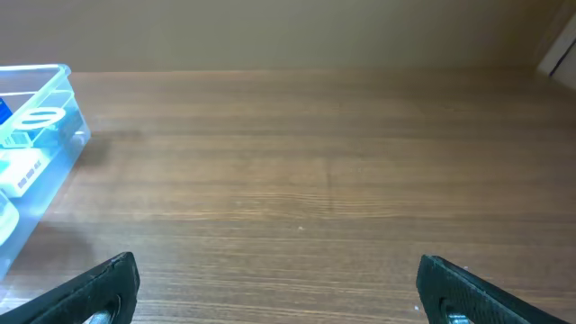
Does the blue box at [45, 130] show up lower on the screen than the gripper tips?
no
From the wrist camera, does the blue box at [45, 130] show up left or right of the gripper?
left
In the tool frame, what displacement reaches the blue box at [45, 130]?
left: 0.262 m, down: 0.030 m and forward: 0.225 m
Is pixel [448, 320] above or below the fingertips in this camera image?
below
